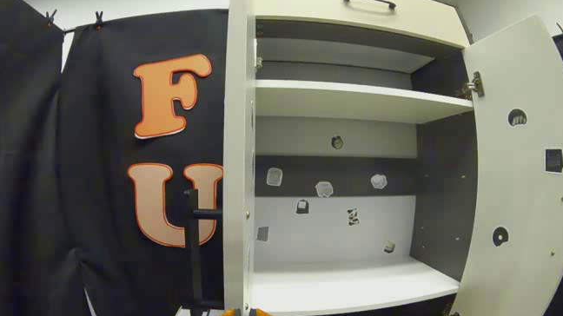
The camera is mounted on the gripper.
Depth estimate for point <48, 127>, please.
36.8 cm

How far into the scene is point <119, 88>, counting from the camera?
41.3 cm

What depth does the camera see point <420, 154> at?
36.6 cm

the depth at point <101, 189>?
40.4 cm

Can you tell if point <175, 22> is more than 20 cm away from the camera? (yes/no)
yes

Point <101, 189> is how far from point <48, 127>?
17.2 cm

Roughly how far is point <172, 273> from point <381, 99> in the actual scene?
43.7 cm

